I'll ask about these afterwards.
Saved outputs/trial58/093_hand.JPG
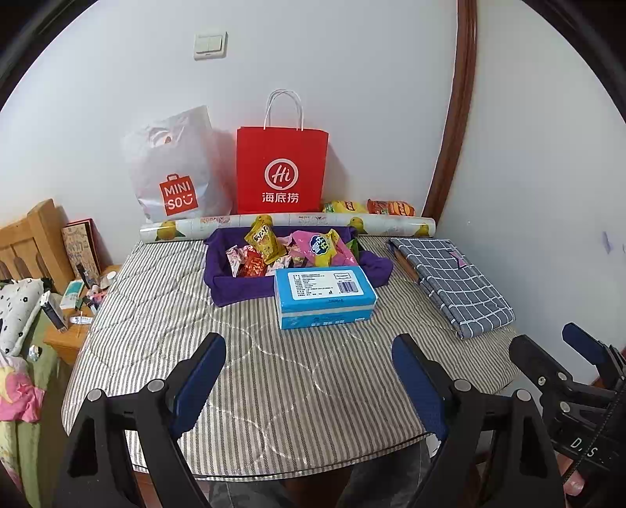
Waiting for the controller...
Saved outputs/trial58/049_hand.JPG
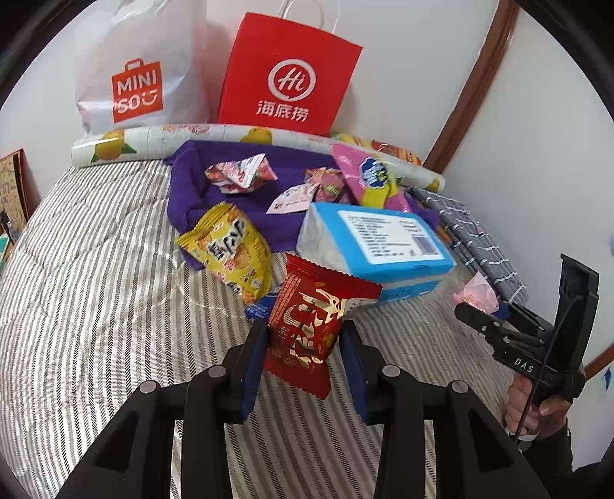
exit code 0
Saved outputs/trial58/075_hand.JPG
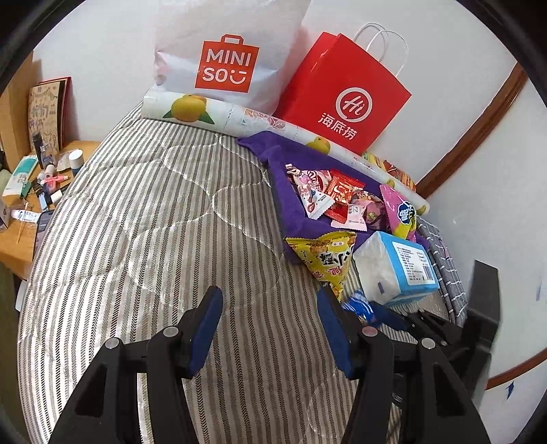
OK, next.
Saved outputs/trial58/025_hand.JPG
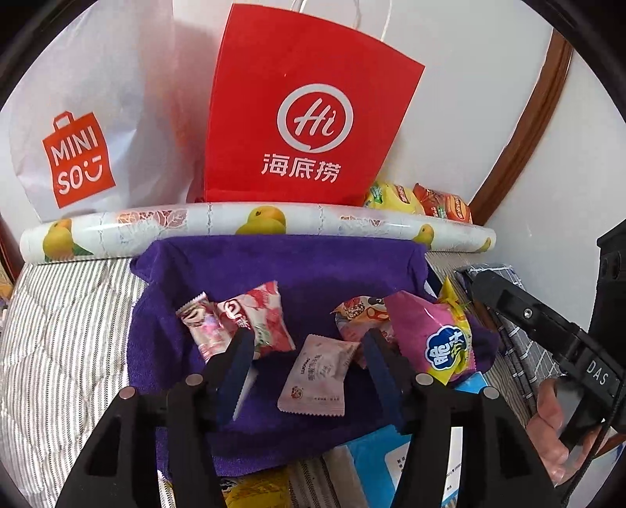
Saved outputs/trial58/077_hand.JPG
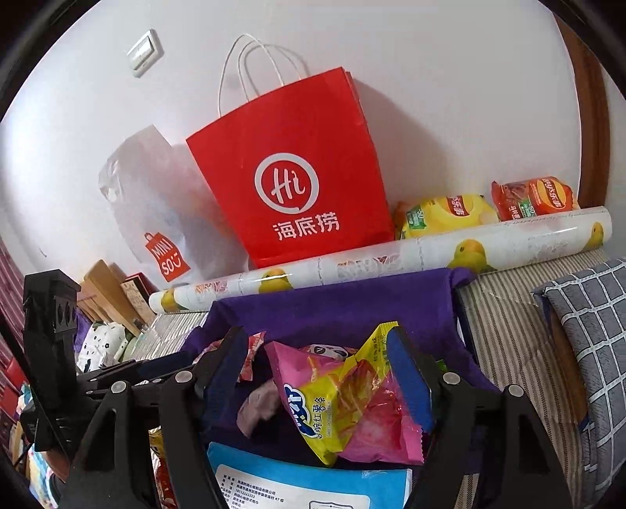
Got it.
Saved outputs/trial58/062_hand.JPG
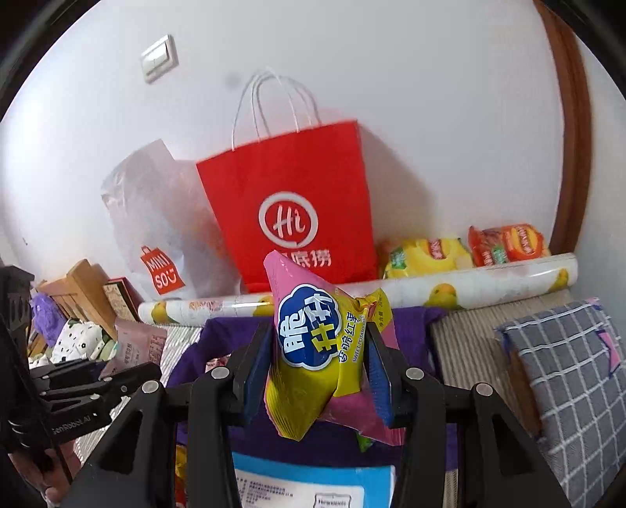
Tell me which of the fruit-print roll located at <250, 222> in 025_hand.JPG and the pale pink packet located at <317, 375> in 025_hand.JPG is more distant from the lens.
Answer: The fruit-print roll.
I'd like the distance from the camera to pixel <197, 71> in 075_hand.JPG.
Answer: 0.242 m.
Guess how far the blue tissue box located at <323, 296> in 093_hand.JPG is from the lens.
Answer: 0.360 m.
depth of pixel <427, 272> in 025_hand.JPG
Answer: 0.299 m.
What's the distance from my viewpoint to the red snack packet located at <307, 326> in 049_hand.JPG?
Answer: 0.113 m.
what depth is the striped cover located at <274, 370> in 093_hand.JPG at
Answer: 0.310 m.
